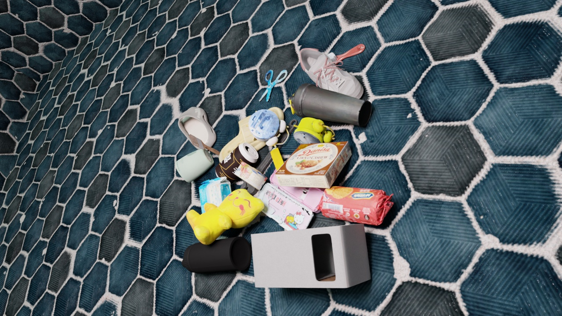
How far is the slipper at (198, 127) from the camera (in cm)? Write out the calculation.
Edges: (195, 106), (218, 154)
Real size across the view ≈ 19.0 cm
Size in pixels = √((218 - 195)² + (154 - 106)²) = 53 px
Focal length ≈ 400 px
Depth = focal length · real size / size in pixels = 400 · 19.0 / 53 = 143.4 cm
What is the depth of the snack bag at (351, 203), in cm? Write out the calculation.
Edges: (321, 199), (390, 209)
Real size across the view ≈ 15.6 cm
Size in pixels = √((390 - 321)² + (209 - 199)²) = 70 px
Depth = focal length · real size / size in pixels = 400 · 15.6 / 70 = 89.1 cm
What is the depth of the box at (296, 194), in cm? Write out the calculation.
Edges: (261, 188), (319, 211)
Real size across the view ≈ 16.4 cm
Size in pixels = √((319 - 261)² + (211 - 188)²) = 62 px
Depth = focal length · real size / size in pixels = 400 · 16.4 / 62 = 105.8 cm
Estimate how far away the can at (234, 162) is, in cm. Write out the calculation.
Edges: (218, 177), (252, 145)
Real size across the view ≈ 13.8 cm
Size in pixels = √((252 - 218)² + (177 - 145)²) = 47 px
Depth = focal length · real size / size in pixels = 400 · 13.8 / 47 = 117.4 cm
